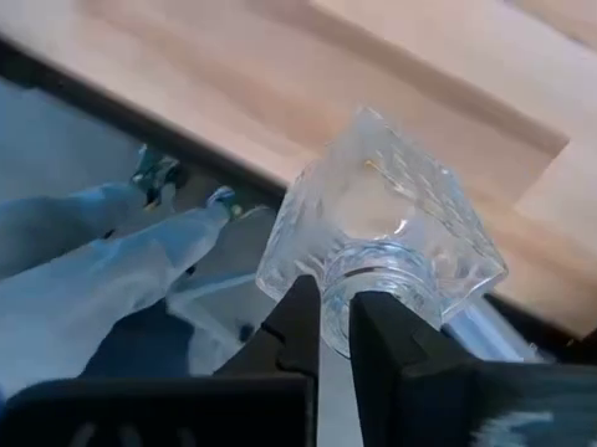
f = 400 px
Estimate how far from the lens the spot at pixel 164,145 is. A rough figure will do. Answer: 0.25 m.
Depth reading at the spot at pixel 458,108? A rough figure will do. Answer: 0.20 m.
Depth estimate for the spot at pixel 178,35, please. A rough figure will do. Answer: 0.22 m.
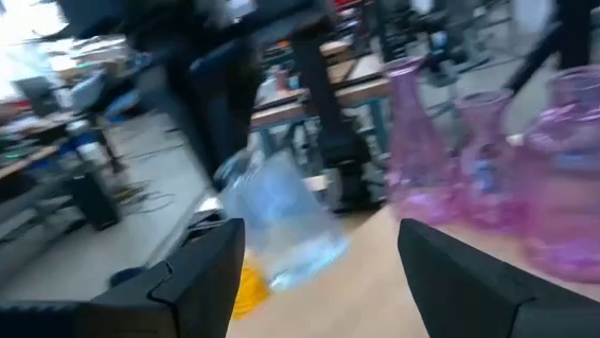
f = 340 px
Estimate how far from the lens the spot at pixel 598,100 is. A rough figure will do. Answer: 0.19 m.
Depth reading at the held vase at 278,219? A rough figure will do. Answer: 0.20 m.
Depth estimate for the pink vases at 579,182, please. A rough figure will do. Answer: 0.20 m.
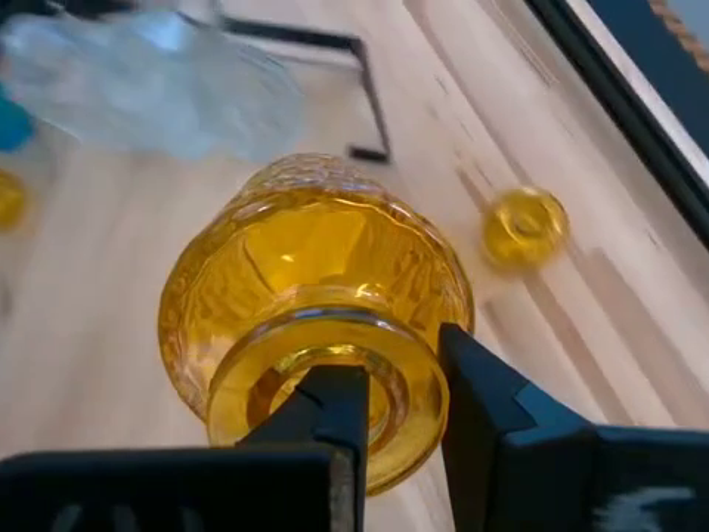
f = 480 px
Estimate how far from the lens the amber vase at 313,319 is. A rough figure will do. Answer: 0.08 m.
Depth reading at the spot at pixel 443,228? A rough figure will do. Answer: 0.43 m.
Depth estimate for the spot at pixel 646,116, please. A rough figure will do. Answer: 0.40 m.
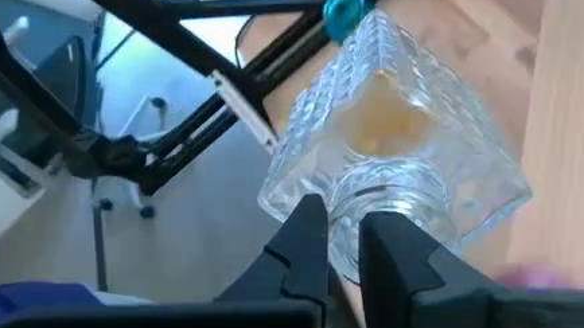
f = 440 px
Estimate how far from the lens the spot at pixel 141,264 is. A rough figure will do. Answer: 2.09 m.
Depth reading at the spot at pixel 481,30? A rough figure will do. Answer: 0.53 m.
Depth estimate for the spot at pixel 516,153, please. A rough figure will do. Answer: 0.46 m.
